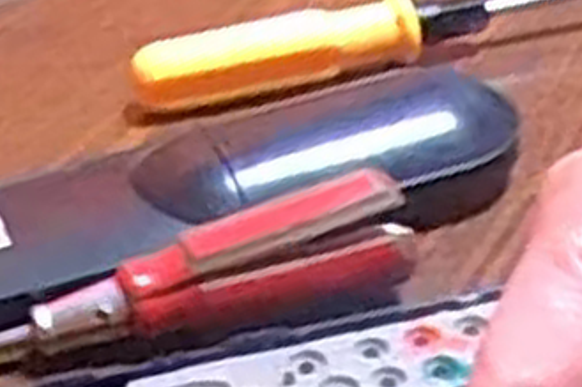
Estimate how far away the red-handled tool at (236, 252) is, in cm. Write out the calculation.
Edges: (30, 331), (392, 180)
Real size across the view ≈ 8.6 cm
Size in the image = √((392 - 30)² + (331 - 180)²) = 392 px
Focal length ≈ 1340 px
Distance = focal length × real size / size in the image = 1340 × 8.6 / 392 = 29.4 cm
